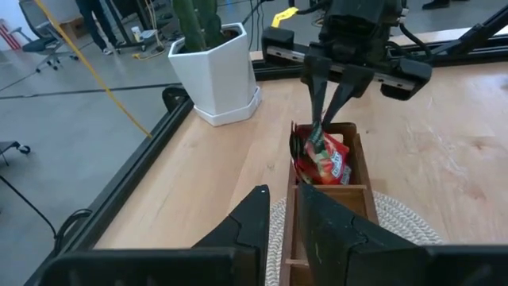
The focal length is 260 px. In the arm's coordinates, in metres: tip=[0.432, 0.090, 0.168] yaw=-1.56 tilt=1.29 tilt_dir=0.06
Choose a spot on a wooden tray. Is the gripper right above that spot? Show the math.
Wooden tray: pixel (352, 195)
Spot straight below the gripper: below the picture
Offset right in the picture ~ 0.058 m
Offset up in the picture ~ 0.088 m
Picture right, in the arm's axes = (cos(yaw), sin(yaw)) = (cos(-1.56), sin(-1.56)) = (0.011, -1.000)
Picture up, in the arm's axes = (-sin(yaw), cos(yaw)) = (1.000, 0.011)
Move = offset right * picture right + offset up * picture up = 0.058 * (0.011, -1.000) + 0.088 * (1.000, 0.011) = (0.089, -0.057) m
Target = tip + move = (0.432, 0.090) + (0.089, -0.057) = (0.521, 0.033) m
Distance to move = sqrt(0.089**2 + (-0.057)**2) = 0.106 m
Lined up (within 0.02 m)? 0.106 >= 0.02, so no
